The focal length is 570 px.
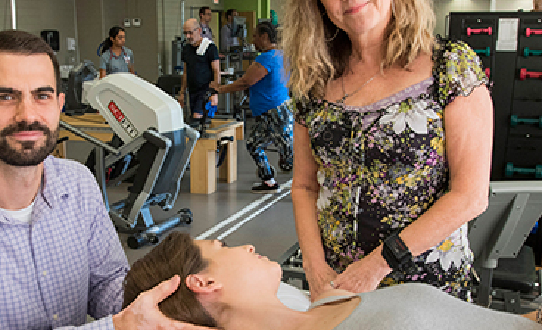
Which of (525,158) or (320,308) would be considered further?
(525,158)

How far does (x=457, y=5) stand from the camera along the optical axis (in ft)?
76.7

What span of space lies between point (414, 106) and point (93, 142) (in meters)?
3.03

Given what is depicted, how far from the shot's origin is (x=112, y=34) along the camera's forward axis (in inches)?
286

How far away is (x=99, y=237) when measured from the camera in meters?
1.53

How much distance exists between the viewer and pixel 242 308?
1.29 metres

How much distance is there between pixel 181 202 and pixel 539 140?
3033mm

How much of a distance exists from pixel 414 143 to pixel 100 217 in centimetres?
84

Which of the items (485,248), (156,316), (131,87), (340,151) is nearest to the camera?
(156,316)

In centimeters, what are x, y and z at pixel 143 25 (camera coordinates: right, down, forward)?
(-258, -282, 1147)

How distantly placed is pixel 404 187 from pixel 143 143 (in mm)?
2745

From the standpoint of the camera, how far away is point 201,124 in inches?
215

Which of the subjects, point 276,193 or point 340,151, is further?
point 276,193

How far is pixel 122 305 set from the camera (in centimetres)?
138

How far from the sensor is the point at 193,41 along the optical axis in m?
6.38

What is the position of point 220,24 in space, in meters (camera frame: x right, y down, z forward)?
(-1.24, -3.41, 13.88)

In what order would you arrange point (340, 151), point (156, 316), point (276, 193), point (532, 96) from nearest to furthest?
point (156, 316)
point (340, 151)
point (532, 96)
point (276, 193)

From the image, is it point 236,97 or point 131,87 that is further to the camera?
point 236,97

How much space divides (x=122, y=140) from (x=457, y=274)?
2.96 metres

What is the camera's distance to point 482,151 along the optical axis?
1.38 m

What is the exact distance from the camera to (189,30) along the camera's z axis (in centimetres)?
618

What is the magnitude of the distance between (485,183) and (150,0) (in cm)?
1080

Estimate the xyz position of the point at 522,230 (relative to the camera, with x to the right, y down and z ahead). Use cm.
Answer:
(87, 23, 209)
